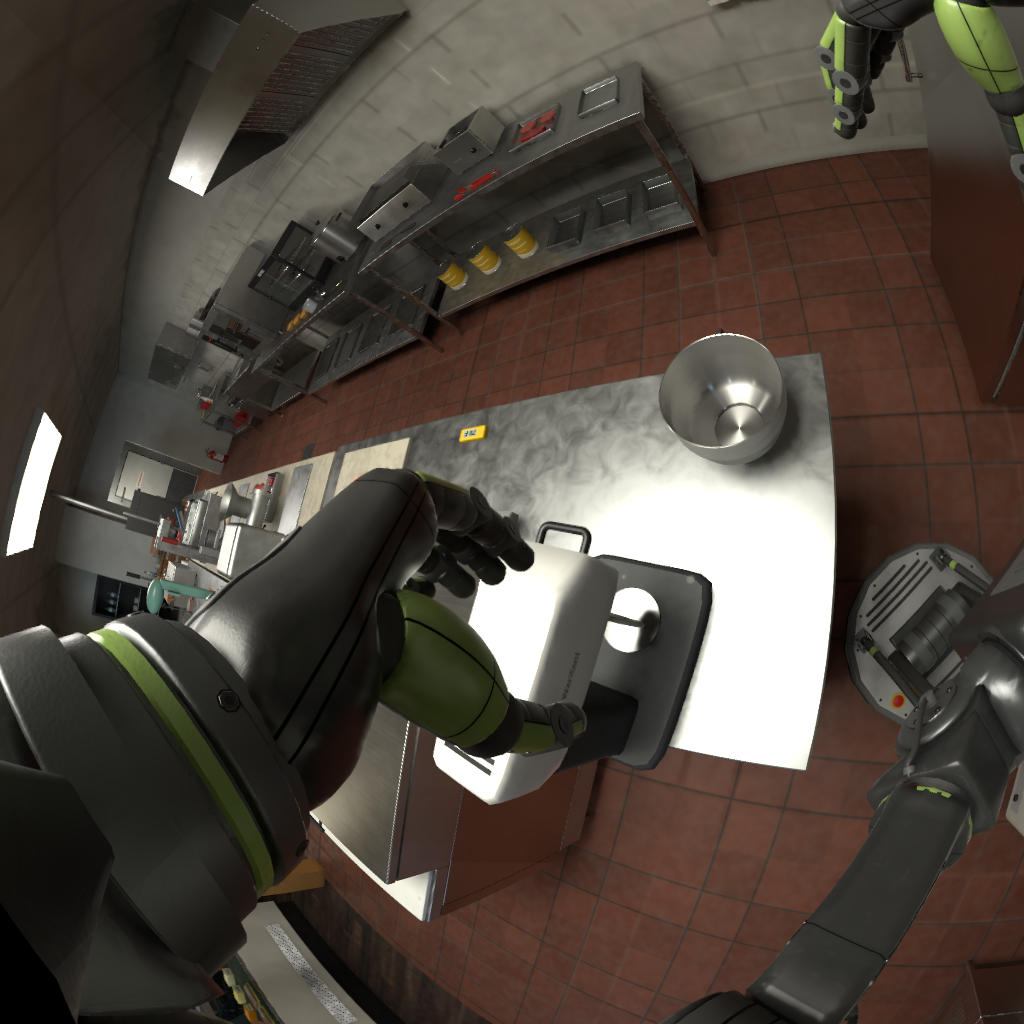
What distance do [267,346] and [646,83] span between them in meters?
3.715

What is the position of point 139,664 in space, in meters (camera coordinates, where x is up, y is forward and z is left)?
(-0.023, 0.048, 0.056)

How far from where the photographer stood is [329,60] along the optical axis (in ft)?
4.306

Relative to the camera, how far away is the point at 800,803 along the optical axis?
3.428 ft

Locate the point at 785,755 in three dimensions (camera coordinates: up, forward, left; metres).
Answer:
(-0.364, 0.512, -0.409)

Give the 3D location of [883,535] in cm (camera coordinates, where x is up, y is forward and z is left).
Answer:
(-7.9, 113.4, -124.4)

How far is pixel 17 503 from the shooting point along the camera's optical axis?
6.272ft

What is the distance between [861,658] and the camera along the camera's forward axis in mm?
919

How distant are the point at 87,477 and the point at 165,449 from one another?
1665mm

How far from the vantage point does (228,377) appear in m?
5.732

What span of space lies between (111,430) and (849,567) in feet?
31.430

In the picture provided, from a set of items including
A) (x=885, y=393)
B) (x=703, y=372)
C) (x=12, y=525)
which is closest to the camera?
(x=703, y=372)

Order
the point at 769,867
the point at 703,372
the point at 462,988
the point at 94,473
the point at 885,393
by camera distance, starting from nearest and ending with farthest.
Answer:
the point at 703,372, the point at 769,867, the point at 885,393, the point at 462,988, the point at 94,473

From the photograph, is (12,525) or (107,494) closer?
(12,525)

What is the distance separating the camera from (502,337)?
2.711 m

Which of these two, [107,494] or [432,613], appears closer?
[432,613]

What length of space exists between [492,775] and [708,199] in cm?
280.5

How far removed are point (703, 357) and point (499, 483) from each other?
55.2 cm

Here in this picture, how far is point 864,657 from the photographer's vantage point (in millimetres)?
914

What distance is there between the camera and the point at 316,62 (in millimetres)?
1293

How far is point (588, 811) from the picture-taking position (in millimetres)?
1514

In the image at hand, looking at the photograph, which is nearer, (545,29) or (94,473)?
(545,29)

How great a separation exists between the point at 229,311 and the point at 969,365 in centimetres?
454.0
